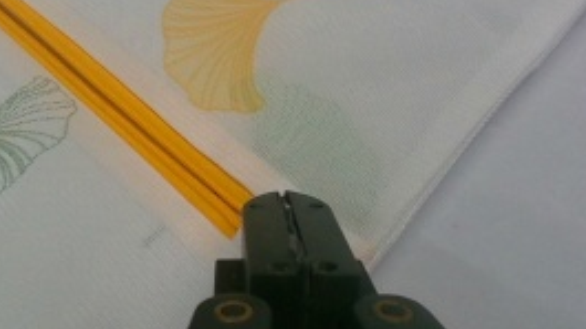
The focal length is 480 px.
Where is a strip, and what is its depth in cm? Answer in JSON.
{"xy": [208, 188], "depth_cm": 12.1}
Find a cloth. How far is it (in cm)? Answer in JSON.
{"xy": [3, 252], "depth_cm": 12.5}
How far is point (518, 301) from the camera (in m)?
0.10
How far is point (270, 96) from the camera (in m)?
0.13
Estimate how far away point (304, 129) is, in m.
0.12
